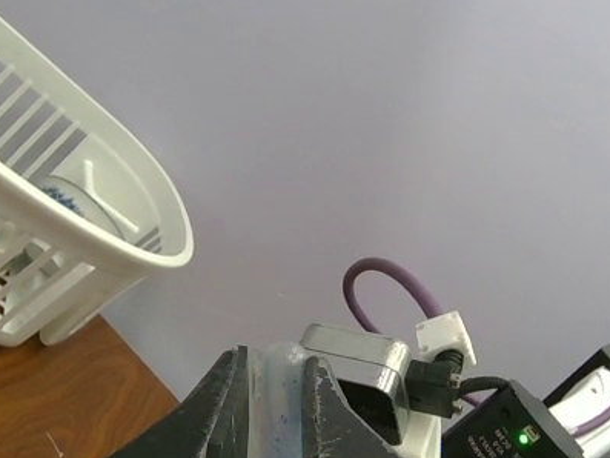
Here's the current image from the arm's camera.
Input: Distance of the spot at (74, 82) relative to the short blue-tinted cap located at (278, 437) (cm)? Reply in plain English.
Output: That's roughly 72.1 cm.
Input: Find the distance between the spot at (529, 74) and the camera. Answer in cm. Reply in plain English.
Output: Depth: 69.8 cm.
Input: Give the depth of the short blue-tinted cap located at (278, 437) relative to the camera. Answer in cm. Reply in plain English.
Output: Estimated at 13.8 cm.
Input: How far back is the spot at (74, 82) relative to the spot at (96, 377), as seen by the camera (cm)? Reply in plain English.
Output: by 15.5 cm
